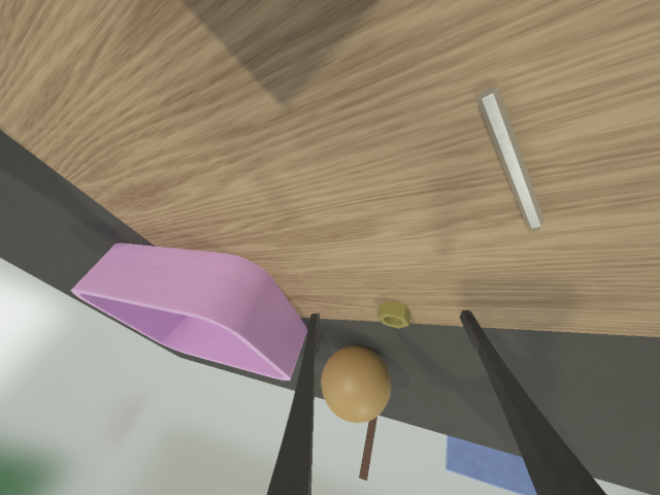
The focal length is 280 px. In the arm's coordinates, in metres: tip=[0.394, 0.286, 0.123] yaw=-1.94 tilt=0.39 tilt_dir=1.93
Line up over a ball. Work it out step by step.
Ball: pixel (356, 384)
Spot straight below the gripper: (399, 256)
Offset right in the image ≈ -0.007 m
Offset up in the image ≈ -0.136 m
Image right, in the arm's axes = (cos(yaw), sin(yaw)) = (cos(-1.94), sin(-1.94)) = (-0.361, -0.933)
Image up, in the arm's axes = (-sin(yaw), cos(yaw)) = (0.933, -0.361)
Move = offset right × image right + offset up × image up = -0.007 × (-0.361, -0.933) + (-0.136) × (0.933, -0.361) = (-0.124, 0.056) m
Goal = tip + move = (0.394, 0.286) + (-0.124, 0.056) = (0.270, 0.342) m
Length of the move = √((-0.124)² + 0.056²) = 0.136 m
Already lined up (within 0.02 m)? 0.136 ≥ 0.02, so no
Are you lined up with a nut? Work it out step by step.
Nut: pixel (395, 311)
Spot straight below the gripper: (399, 256)
Offset right in the image ≈ 0.007 m
Offset up in the image ≈ -0.051 m
Image right, in the arm's axes = (cos(yaw), sin(yaw)) = (cos(-1.94), sin(-1.94)) = (-0.361, -0.933)
Image up, in the arm's axes = (-sin(yaw), cos(yaw)) = (0.933, -0.361)
Move = offset right × image right + offset up × image up = 0.007 × (-0.361, -0.933) + (-0.051) × (0.933, -0.361) = (-0.050, 0.012) m
Goal = tip + move = (0.394, 0.286) + (-0.050, 0.012) = (0.344, 0.298) m
Length of the move = √((-0.050)² + 0.012²) = 0.051 m
Lined up (within 0.02 m)? 0.051 ≥ 0.02, so no
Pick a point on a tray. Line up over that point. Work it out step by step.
Tray: pixel (202, 295)
Spot straight below the gripper: (399, 256)
Offset right in the image ≈ -0.118 m
Offset up in the image ≈ -0.040 m
Image right, in the arm's axes = (cos(yaw), sin(yaw)) = (cos(-1.94), sin(-1.94)) = (-0.361, -0.933)
Image up, in the arm's axes = (-sin(yaw), cos(yaw)) = (0.933, -0.361)
Move = offset right × image right + offset up × image up = -0.118 × (-0.361, -0.933) + (-0.040) × (0.933, -0.361) = (0.005, 0.125) m
Goal = tip + move = (0.394, 0.286) + (0.005, 0.125) = (0.399, 0.411) m
Length of the move = √(0.005² + 0.125²) = 0.125 m
Already lined up (within 0.02 m)? 0.125 ≥ 0.02, so no
